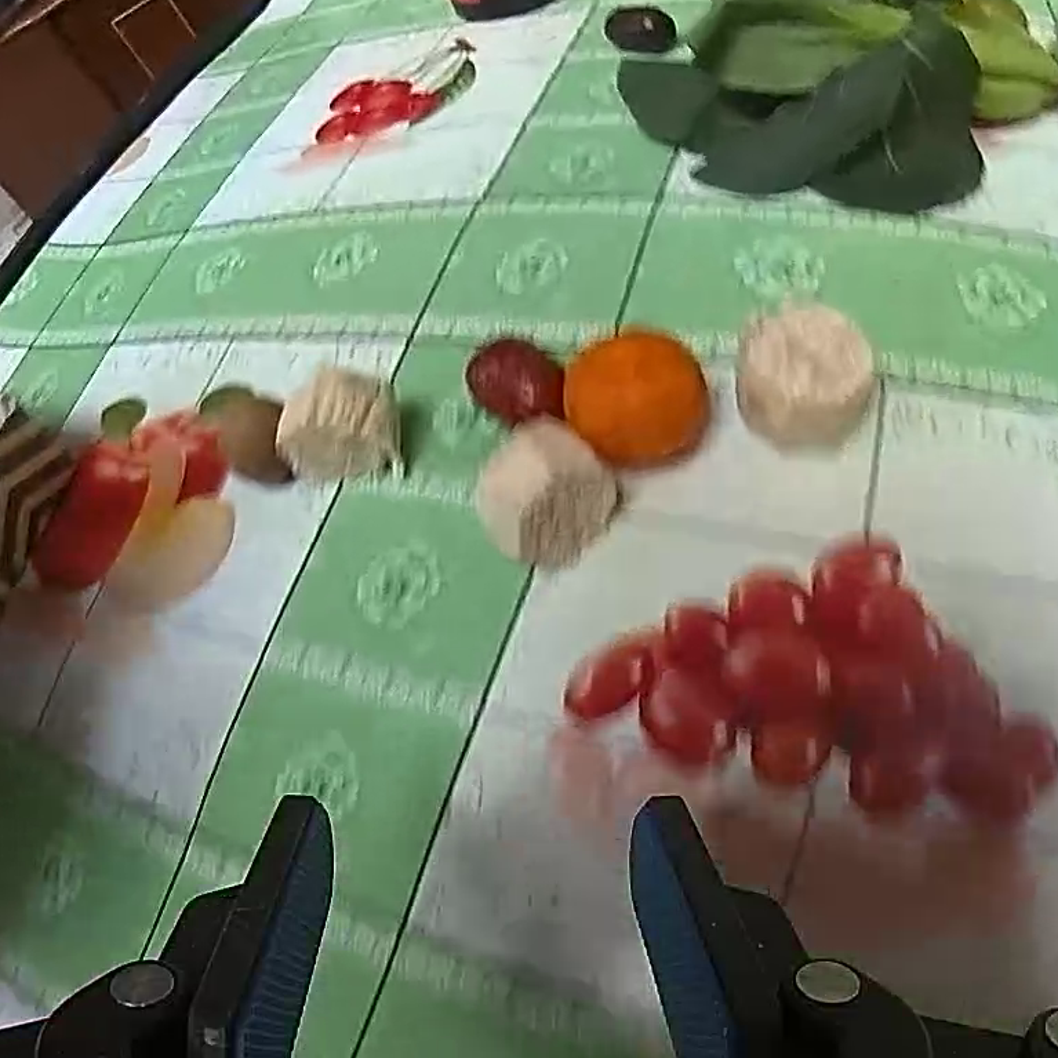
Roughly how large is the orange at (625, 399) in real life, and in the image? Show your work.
Actual span: about 3.0 cm
Edges: (566, 411), (706, 385)
Apparent span = sqrt((706 - 566)^2 + (411 - 385)^2) = 142 px
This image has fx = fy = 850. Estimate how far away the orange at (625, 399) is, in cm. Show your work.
Distance = focal length * actual span / apparent span = 850 * 3.0 / 142 = 18.0 cm
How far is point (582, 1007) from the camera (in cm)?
14.0
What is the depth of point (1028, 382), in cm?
15.8
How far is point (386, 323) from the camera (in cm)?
23.6
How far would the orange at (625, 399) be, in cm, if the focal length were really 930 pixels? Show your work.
Distance = focal length * actual span / apparent span = 930 * 3.0 / 142 = 19.6 cm
